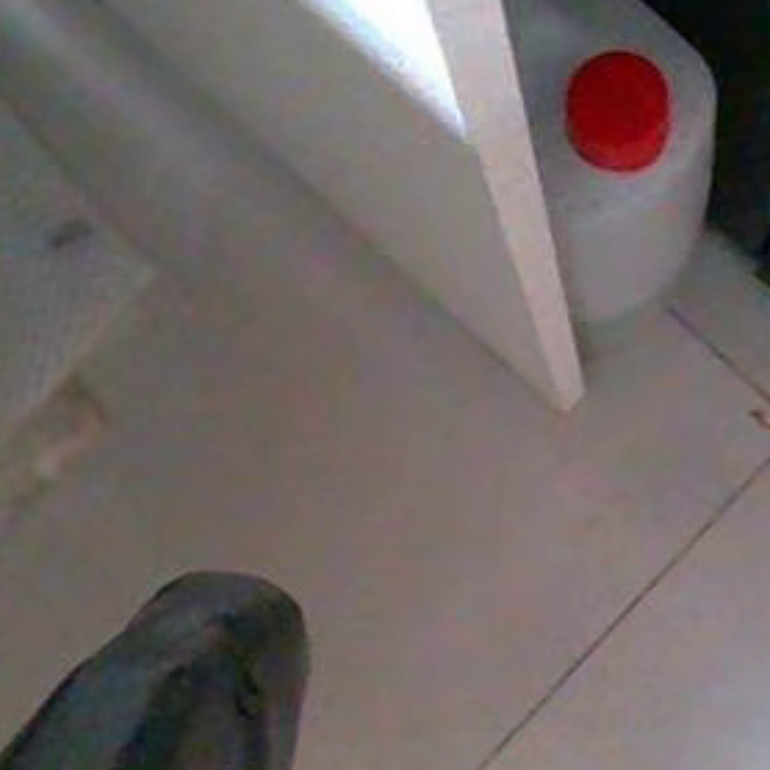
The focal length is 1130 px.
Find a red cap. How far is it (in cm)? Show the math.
Location: (616, 101)
Edge pixels: (617, 51), (617, 170)
Size in the image = 170 - 51 = 119 px
Real size ≈ 4.6 cm
Distance from the camera = focal length · real size / size in the image = 1130 · 4.6 / 119 = 43.7 cm
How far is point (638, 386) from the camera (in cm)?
67.6
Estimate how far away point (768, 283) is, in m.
0.657
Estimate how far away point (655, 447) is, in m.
0.672
